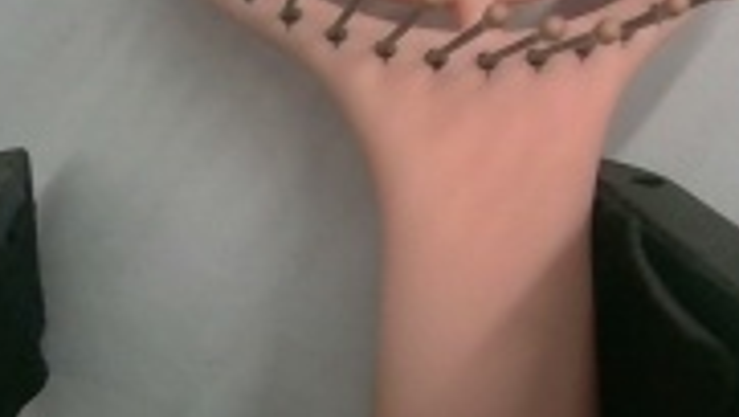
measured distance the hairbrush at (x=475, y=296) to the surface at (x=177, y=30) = 4.8 cm
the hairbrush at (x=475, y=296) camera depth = 8.5 cm
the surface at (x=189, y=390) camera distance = 10.2 cm
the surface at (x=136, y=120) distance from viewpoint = 10.3 cm
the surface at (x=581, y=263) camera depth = 8.9 cm
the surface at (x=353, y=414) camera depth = 10.5 cm
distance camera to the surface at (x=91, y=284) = 10.0 cm
